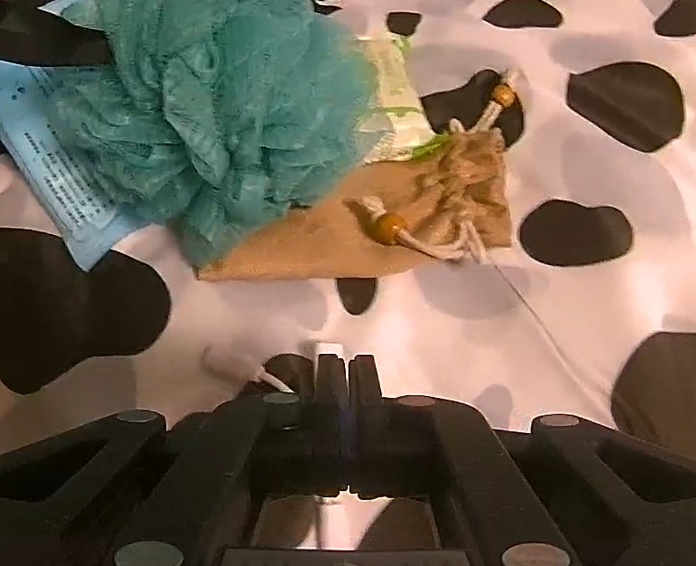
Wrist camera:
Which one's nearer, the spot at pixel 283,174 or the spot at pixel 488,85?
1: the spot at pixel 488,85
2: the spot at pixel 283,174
2: the spot at pixel 283,174
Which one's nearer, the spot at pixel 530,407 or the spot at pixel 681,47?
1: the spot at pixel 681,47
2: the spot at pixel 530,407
2: the spot at pixel 530,407
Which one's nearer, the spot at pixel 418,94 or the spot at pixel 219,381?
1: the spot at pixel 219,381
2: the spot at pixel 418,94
1: the spot at pixel 219,381
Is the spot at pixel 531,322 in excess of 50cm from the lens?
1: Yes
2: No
2: No
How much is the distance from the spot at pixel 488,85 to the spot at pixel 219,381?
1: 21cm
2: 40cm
1: 21cm
